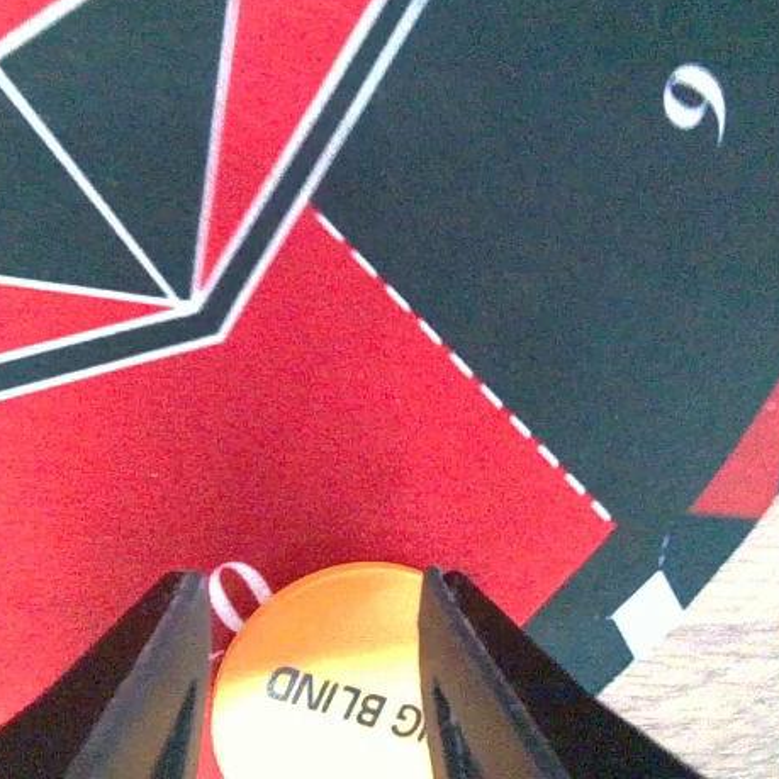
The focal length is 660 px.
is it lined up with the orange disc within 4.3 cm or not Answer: Yes.
